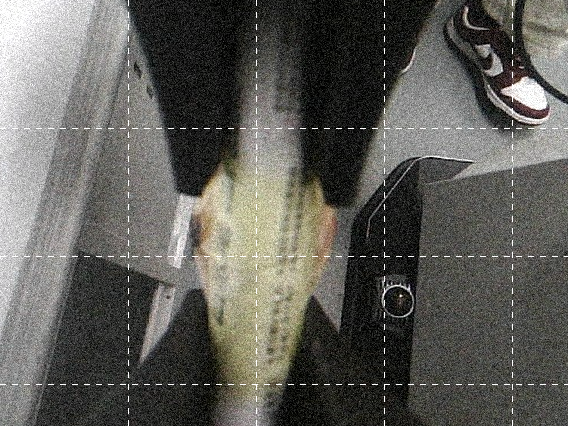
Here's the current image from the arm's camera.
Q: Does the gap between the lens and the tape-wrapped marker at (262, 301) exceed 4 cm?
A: Yes
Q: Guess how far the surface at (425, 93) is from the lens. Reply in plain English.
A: I'd say 116.3 cm.
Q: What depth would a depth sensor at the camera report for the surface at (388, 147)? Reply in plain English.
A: It's about 113.7 cm away.
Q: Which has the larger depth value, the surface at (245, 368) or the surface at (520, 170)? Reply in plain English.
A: The surface at (520, 170), I'd say.
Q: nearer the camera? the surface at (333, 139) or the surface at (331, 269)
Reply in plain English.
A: the surface at (333, 139)
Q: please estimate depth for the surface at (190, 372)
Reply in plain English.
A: That's 8.3 cm.
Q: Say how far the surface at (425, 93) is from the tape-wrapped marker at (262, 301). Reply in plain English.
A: Estimated: 113.9 cm.
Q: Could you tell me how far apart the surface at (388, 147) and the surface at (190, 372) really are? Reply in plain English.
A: Estimated: 108.8 cm.
